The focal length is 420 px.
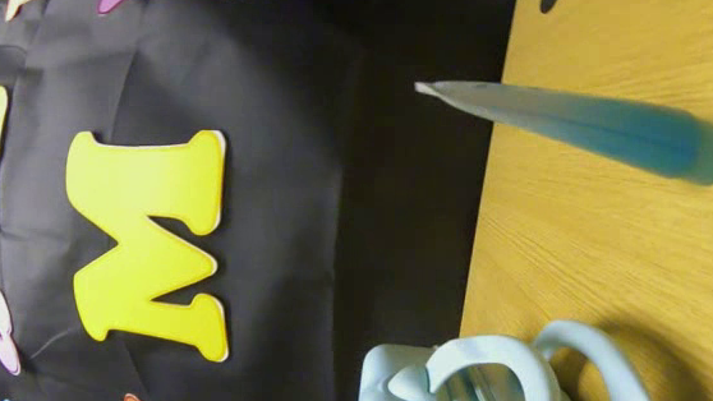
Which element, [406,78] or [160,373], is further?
[160,373]

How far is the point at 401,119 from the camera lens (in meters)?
0.494

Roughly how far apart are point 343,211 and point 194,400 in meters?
0.439

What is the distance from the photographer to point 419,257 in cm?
50.1

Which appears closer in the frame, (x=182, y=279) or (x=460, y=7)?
(x=460, y=7)

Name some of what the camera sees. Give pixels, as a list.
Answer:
- tapered blue tube (612, 129)

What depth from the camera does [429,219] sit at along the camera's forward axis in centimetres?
49.8

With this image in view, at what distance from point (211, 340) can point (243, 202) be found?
0.764ft

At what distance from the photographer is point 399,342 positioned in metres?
0.510

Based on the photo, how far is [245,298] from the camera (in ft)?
1.750

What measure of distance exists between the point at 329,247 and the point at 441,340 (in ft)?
0.676

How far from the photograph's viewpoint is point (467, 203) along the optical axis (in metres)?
0.492

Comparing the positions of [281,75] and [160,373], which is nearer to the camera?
[281,75]

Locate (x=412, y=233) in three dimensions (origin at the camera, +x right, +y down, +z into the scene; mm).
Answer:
(69, 46, 500)

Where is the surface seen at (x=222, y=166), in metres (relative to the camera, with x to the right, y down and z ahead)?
(-0.182, -0.055, 0.525)

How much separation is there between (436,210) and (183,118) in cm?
38.4

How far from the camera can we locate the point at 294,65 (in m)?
0.503

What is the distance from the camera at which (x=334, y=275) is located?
0.513 m
